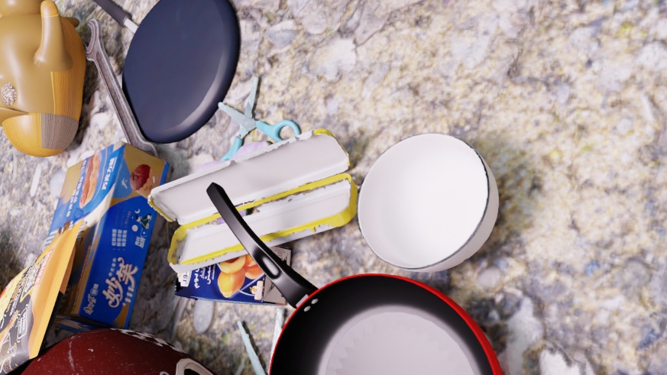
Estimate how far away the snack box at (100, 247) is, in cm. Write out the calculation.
Endpoints: (125, 144), (77, 323)
True size: about 21.9 cm
Apparent size = sqrt((125 - 77)^2 + (323 - 144)^2) = 185 px
Focal length: about 700 px
Depth = focal length * true size / apparent size = 700 * 21.9 / 185 = 82.9 cm
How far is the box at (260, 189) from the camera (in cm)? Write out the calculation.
Endpoints: (168, 253), (357, 190)
True size: about 19.5 cm
Apparent size = sqrt((357 - 168)^2 + (253 - 190)^2) = 199 px
Depth = focal length * true size / apparent size = 700 * 19.5 / 199 = 68.6 cm
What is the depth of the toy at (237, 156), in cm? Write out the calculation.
Endpoints: (275, 142), (218, 223)
True size: about 10.5 cm
Apparent size = sqrt((275 - 218)^2 + (223 - 142)^2) = 99 px
Depth = focal length * true size / apparent size = 700 * 10.5 / 99 = 74.2 cm
